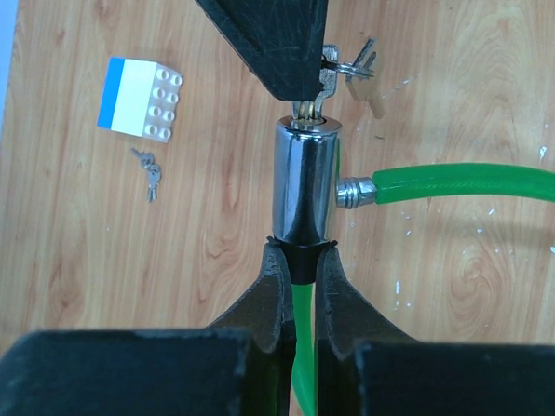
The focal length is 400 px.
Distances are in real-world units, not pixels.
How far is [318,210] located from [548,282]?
18.6 cm

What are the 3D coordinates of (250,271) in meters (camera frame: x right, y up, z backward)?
(-0.022, -0.051, -0.331)

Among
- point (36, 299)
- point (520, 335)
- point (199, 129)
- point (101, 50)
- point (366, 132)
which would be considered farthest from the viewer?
point (36, 299)

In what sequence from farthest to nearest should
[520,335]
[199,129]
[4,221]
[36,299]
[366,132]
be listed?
[4,221]
[36,299]
[199,129]
[366,132]
[520,335]

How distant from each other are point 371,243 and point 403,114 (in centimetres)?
9.3

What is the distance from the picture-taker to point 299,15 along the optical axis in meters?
0.10

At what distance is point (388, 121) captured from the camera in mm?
278

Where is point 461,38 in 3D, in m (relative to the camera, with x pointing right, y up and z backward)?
(0.122, 0.112, -0.256)

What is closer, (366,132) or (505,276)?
(505,276)

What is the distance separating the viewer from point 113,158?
16.23 inches

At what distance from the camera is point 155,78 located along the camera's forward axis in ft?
1.14

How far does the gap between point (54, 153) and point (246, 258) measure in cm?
27.0

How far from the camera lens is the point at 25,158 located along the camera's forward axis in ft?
1.58

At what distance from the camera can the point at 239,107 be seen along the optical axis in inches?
13.39

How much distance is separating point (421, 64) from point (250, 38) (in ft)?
0.66

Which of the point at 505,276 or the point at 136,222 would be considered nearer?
the point at 505,276

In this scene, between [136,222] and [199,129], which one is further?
[136,222]

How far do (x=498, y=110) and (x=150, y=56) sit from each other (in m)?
0.31

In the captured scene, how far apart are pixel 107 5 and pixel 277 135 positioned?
393mm

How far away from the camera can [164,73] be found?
353 mm

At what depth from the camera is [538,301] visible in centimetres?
23.0

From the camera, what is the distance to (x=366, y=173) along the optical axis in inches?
11.21

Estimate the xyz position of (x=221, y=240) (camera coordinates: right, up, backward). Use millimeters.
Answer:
(-47, -27, -346)
